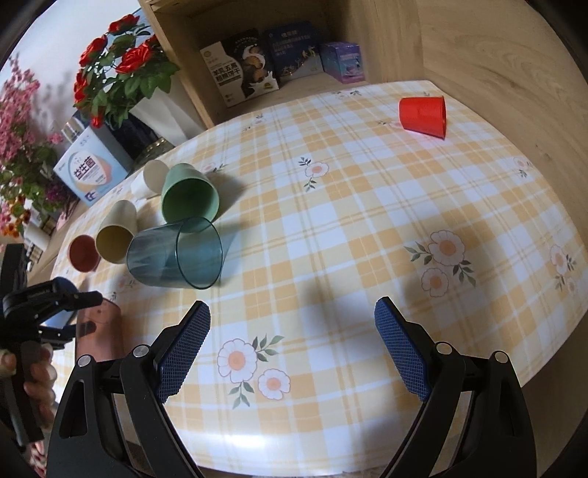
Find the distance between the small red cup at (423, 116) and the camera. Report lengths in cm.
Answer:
roughly 23.6 centimeters
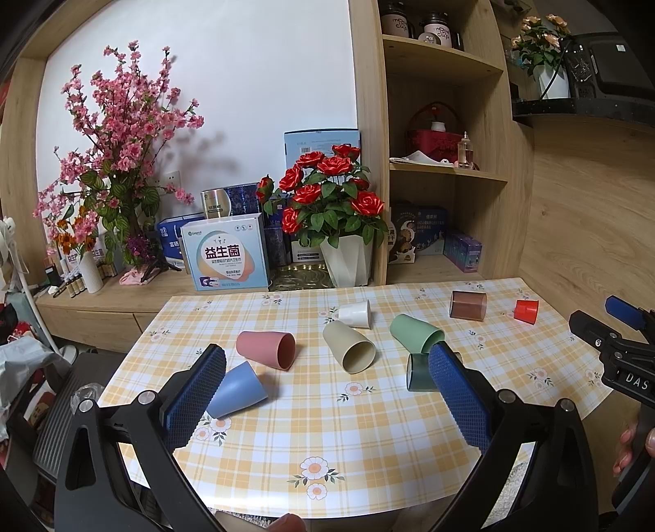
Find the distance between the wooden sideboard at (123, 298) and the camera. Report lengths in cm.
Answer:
roughly 77.8 centimeters
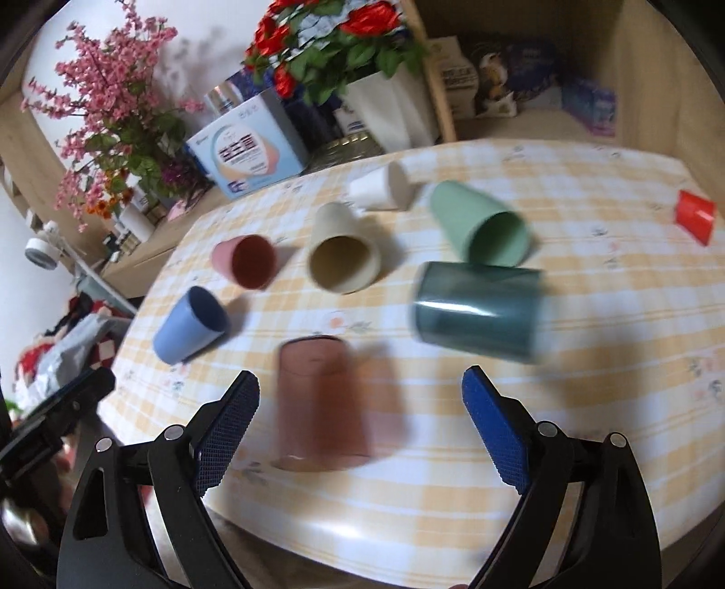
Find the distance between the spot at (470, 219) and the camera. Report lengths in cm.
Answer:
roughly 21.2 centimeters
